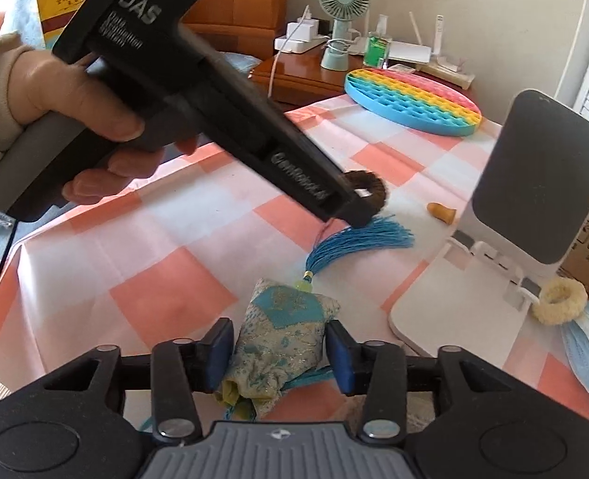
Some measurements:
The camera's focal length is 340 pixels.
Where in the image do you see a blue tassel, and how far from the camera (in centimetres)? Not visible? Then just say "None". 360,242, 23 cm
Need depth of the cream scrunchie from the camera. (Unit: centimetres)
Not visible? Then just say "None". 18
